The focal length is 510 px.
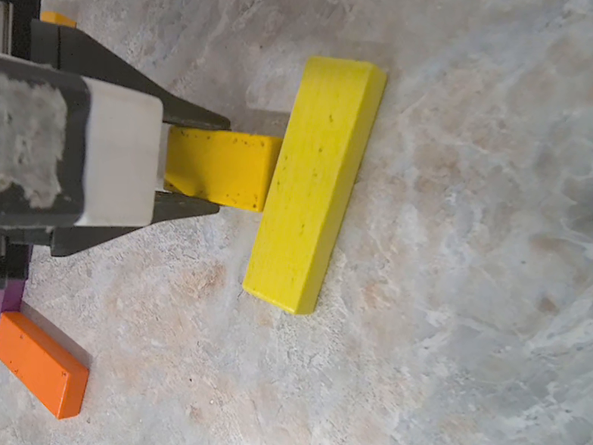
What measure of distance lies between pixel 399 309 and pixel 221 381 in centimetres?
9.2

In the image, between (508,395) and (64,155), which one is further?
(508,395)

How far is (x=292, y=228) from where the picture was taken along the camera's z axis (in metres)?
0.205

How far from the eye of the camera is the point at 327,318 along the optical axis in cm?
20.9

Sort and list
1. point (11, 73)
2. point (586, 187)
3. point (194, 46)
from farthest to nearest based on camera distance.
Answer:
point (194, 46), point (586, 187), point (11, 73)

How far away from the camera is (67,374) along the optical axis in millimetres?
276

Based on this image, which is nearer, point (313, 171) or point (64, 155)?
point (64, 155)

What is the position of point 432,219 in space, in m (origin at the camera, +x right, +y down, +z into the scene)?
(0.047, 0.000, 0.192)

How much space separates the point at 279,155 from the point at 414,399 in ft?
0.334

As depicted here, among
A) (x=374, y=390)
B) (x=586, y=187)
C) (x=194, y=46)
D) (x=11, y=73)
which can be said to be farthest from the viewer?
(x=194, y=46)

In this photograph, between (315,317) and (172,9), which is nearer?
(315,317)

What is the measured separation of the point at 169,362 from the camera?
25.2 centimetres

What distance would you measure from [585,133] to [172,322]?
187mm

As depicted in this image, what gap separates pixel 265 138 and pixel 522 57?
96 millimetres

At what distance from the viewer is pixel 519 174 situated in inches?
7.06

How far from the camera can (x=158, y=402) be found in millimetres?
254

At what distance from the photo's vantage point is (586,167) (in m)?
0.170

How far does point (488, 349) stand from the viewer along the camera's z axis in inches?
6.94

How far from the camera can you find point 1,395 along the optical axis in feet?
1.114

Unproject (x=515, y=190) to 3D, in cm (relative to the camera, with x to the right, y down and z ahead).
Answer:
(7.0, -0.8, 17.9)

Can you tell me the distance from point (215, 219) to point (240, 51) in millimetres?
76

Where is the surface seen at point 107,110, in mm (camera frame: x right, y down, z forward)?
(-47, -25, 123)

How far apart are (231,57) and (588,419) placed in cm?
19.9
